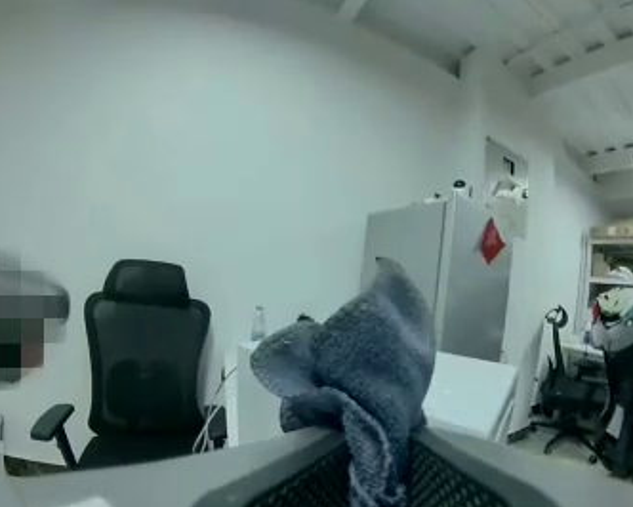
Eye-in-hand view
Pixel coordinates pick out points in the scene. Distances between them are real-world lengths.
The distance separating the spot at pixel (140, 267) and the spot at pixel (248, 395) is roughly 0.944 meters.
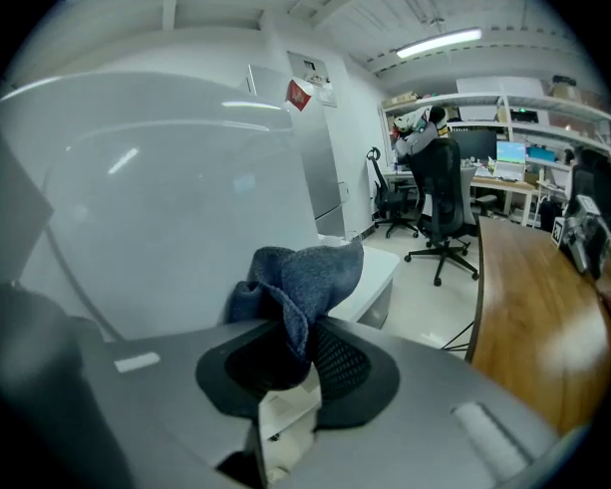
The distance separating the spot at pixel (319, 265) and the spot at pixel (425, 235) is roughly 1.349 meters.
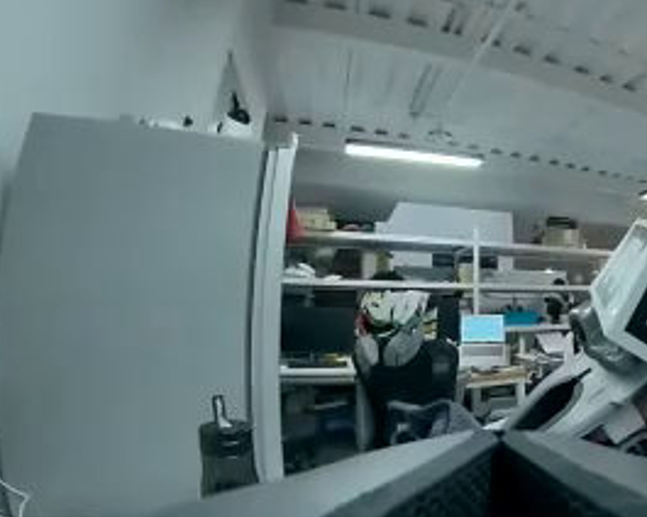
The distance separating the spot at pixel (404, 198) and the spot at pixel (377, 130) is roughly 0.837 meters.
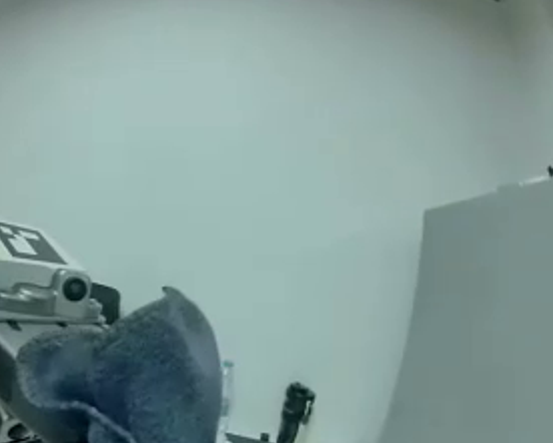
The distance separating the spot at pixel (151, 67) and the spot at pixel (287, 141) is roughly 0.547 meters.
